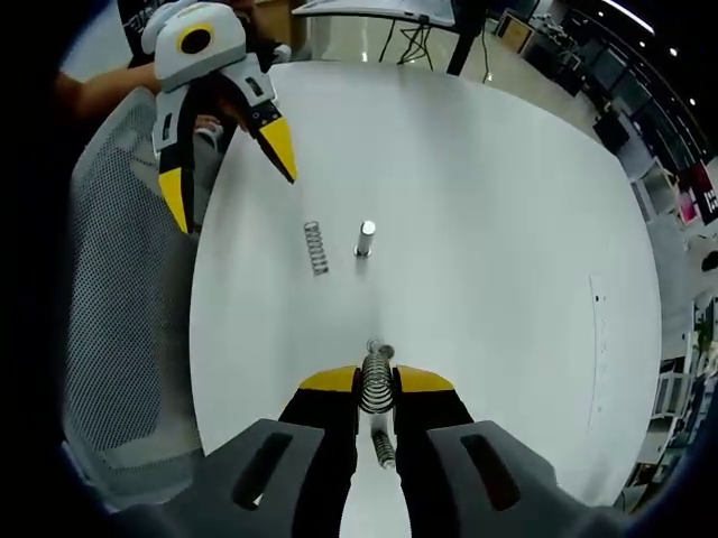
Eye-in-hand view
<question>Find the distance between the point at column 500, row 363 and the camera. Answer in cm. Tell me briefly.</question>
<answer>The distance from the camera to the point at column 500, row 363 is 21.8cm.</answer>
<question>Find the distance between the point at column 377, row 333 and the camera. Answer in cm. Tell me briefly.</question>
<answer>The distance from the camera to the point at column 377, row 333 is 21.7cm.</answer>
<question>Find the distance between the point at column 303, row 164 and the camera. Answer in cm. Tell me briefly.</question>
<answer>The distance from the camera to the point at column 303, row 164 is 26.4cm.</answer>
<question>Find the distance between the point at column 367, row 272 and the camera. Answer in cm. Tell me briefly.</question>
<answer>The distance from the camera to the point at column 367, row 272 is 23.3cm.</answer>
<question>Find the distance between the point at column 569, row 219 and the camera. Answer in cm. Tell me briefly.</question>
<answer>The distance from the camera to the point at column 569, row 219 is 29.4cm.</answer>
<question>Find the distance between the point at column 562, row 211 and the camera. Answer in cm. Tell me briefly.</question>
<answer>The distance from the camera to the point at column 562, row 211 is 29.6cm.</answer>
